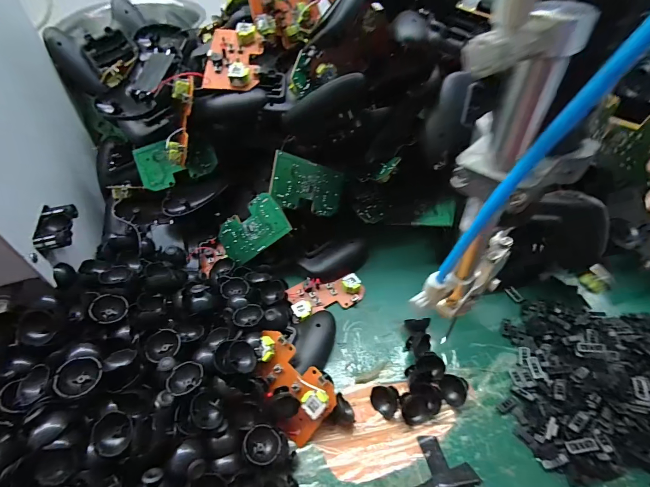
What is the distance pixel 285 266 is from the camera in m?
0.41

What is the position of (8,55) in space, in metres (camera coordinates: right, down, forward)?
(-0.315, -0.188, 0.336)

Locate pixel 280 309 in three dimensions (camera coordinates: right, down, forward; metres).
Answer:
(-0.045, 0.067, 0.346)

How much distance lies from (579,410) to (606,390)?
0.095ft

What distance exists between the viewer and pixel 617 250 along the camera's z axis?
1.275 ft

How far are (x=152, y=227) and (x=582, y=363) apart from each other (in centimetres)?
48.6

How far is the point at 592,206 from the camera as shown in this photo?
0.27m

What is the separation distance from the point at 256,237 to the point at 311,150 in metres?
0.12

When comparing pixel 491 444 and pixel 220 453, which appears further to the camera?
pixel 491 444

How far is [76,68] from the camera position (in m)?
0.45

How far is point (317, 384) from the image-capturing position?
0.29 m

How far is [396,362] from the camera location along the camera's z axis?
33.3 centimetres

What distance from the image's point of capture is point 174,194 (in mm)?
403

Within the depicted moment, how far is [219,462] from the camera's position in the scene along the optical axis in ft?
0.84

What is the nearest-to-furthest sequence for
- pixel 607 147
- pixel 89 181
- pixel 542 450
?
pixel 607 147 → pixel 542 450 → pixel 89 181

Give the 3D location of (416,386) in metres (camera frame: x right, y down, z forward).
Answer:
(0.083, 0.129, 0.304)

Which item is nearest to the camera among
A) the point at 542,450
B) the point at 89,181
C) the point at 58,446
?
the point at 58,446

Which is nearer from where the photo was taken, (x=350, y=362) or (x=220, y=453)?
(x=220, y=453)

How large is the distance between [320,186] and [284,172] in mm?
49

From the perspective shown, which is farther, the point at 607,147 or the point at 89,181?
the point at 89,181

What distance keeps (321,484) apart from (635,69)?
60.6cm

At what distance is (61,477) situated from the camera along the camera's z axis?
0.727 feet

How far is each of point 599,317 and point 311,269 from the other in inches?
12.32
